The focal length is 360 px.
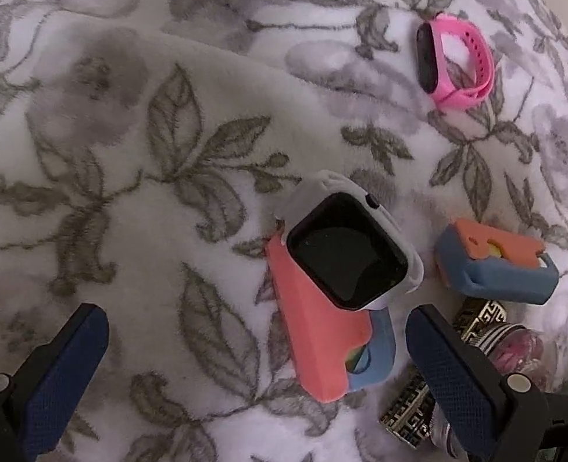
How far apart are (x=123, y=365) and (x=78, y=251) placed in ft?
0.166

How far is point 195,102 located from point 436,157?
0.123 metres

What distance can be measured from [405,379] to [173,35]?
0.196m

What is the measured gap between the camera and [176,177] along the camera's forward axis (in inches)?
5.68

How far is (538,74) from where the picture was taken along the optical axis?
209 millimetres

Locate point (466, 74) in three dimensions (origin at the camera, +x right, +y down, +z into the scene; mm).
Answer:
(117, -95, 188)

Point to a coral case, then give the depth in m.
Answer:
(315,330), 0.126 m

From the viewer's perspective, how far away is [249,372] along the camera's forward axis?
0.138 meters

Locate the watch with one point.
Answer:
(350, 251)

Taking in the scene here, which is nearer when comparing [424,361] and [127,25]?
[424,361]

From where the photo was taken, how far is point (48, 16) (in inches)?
5.34

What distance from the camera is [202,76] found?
0.485 feet

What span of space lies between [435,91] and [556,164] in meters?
0.115

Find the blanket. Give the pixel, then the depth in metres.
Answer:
(82,97), 0.140 metres

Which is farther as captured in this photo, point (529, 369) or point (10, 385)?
point (529, 369)

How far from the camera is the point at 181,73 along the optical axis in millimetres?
146

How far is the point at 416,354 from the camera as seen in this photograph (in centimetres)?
10.6

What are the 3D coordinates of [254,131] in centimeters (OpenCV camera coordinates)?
(-1.3, -4.4, 15.4)

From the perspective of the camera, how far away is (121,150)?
0.141 meters
